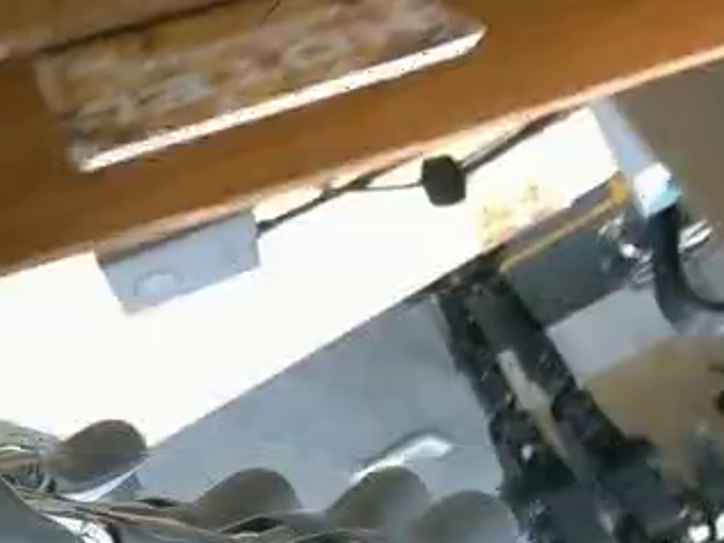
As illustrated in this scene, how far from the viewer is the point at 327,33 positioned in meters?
0.140

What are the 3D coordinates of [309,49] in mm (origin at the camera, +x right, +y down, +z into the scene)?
(-8, -31, 136)

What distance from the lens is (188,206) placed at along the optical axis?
0.161 metres

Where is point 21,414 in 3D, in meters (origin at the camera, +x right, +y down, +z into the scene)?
(-0.181, 0.076, 0.512)

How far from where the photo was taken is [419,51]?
0.131 meters

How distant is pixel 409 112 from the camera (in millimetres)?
174

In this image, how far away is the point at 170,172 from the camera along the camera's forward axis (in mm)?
164

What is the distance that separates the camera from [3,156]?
16.3cm

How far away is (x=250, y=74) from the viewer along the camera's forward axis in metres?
0.132

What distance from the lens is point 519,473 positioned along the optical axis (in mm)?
2112

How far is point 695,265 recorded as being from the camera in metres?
1.141

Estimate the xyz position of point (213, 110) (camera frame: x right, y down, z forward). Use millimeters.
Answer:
(-19, -21, 124)
